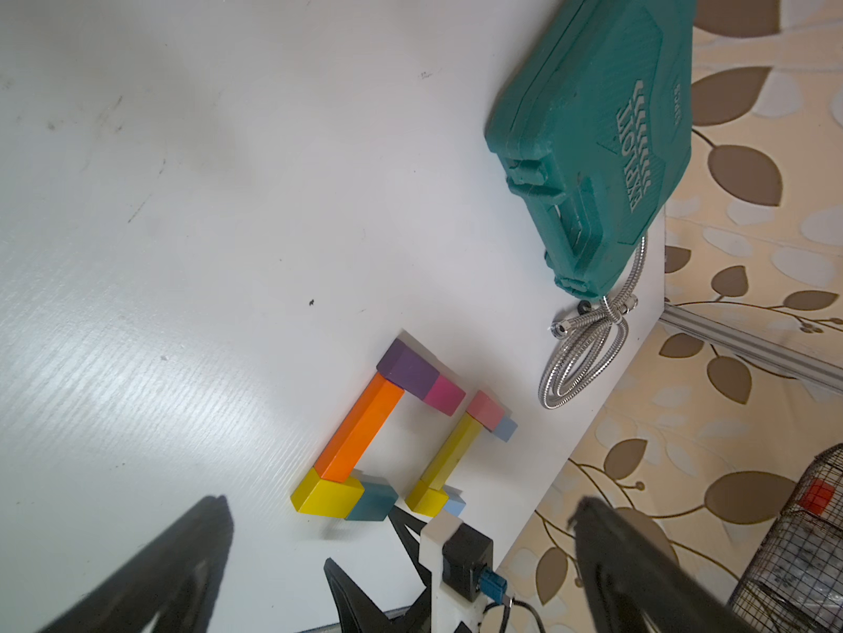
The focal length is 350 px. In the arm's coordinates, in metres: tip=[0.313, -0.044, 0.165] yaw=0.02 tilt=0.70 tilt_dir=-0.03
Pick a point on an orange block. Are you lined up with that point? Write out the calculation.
Orange block: at (361, 428)
Spot straight below the gripper: (228, 306)
Error right in the image ≈ 0.071 m
Error up in the image ≈ -0.121 m
Image right, in the arm's axes = (cos(yaw), sin(yaw)) = (cos(0.02), sin(0.02)) = (1.000, 0.020)
Image up, in the arm's axes = (-sin(yaw), cos(yaw)) = (-0.020, 1.000)
Move = error right · image right + error up · image up = 0.071 · (1.000, 0.020) + (-0.121) · (-0.020, 1.000) = (0.073, -0.120) m
Goal = tip + move = (0.313, -0.044) + (0.073, -0.120) = (0.386, -0.164) m
Length of the move = √(0.073² + (-0.120)²) = 0.140 m
Lined up (within 0.02 m)? 0.140 ≥ 0.02, so no
